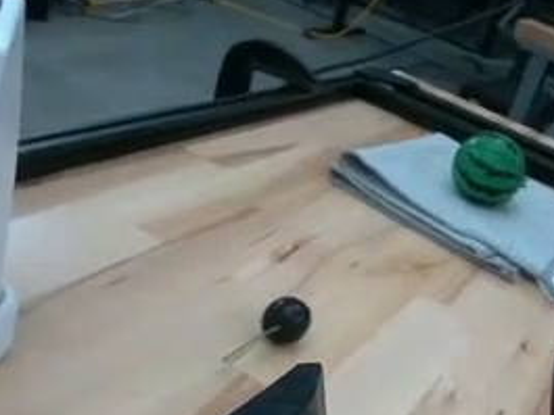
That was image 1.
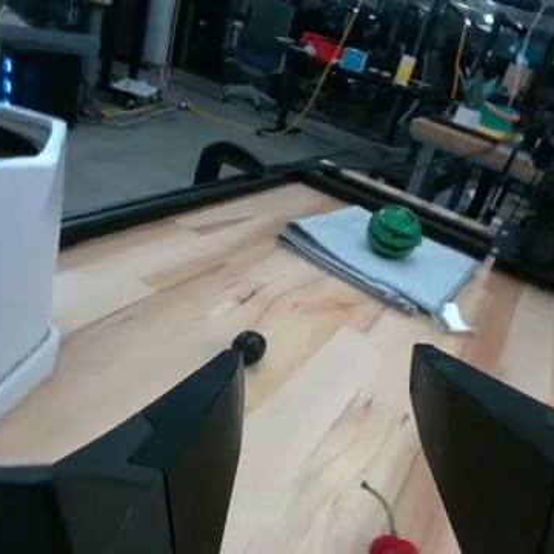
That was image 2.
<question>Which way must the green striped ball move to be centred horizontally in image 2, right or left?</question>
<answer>left</answer>
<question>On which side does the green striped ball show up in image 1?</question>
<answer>right</answer>
